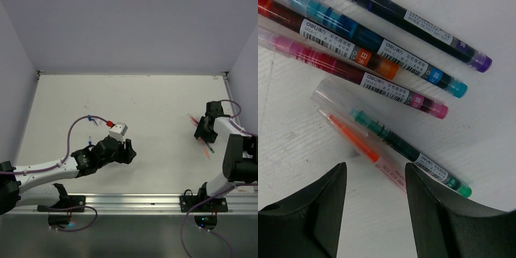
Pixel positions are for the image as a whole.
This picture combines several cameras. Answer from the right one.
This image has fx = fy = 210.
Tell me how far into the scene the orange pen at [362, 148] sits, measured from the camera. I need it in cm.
14.8 cm
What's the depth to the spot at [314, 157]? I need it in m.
0.156 m
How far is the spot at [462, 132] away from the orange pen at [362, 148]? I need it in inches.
2.8 in
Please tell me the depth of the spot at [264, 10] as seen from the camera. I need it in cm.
10.8 cm
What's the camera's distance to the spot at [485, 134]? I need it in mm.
155 mm
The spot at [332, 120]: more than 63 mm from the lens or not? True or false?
true
